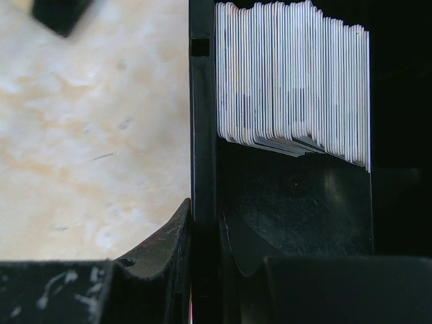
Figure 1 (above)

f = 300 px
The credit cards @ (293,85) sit 4.3 inches from the camera.
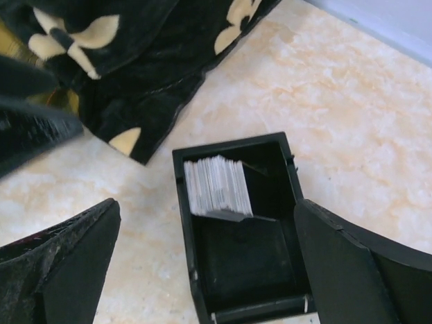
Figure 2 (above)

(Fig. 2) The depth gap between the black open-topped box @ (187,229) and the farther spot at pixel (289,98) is 5.7 inches.
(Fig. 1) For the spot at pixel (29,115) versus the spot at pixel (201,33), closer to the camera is the spot at pixel (201,33).
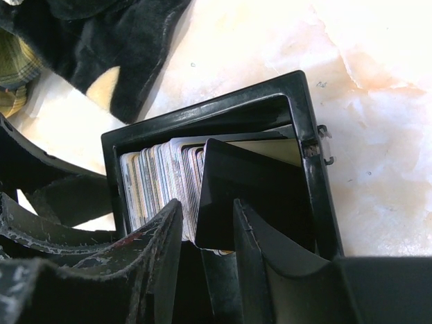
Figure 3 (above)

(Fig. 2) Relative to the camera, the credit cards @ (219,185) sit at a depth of 11.6 inches.
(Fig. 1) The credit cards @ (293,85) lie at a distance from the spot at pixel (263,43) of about 0.7 inches.
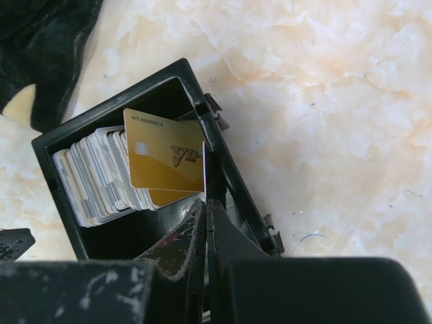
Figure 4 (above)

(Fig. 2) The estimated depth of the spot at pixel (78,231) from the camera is 4.0 inches.
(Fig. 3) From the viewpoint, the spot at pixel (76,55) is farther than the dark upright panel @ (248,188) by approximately 5.1 inches.
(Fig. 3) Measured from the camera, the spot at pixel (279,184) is 6.0 inches away.
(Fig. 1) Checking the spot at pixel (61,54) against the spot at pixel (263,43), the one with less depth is the spot at pixel (263,43).
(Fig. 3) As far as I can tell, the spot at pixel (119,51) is 10.1 inches from the camera.
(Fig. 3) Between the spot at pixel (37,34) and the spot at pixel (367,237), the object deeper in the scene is the spot at pixel (37,34).
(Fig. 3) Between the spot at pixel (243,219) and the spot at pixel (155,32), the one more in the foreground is the spot at pixel (243,219).
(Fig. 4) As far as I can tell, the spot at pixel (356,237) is 9.4 inches from the camera.
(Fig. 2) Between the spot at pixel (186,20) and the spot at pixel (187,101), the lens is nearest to the spot at pixel (186,20).
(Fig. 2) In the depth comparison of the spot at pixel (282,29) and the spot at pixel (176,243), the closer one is the spot at pixel (176,243).
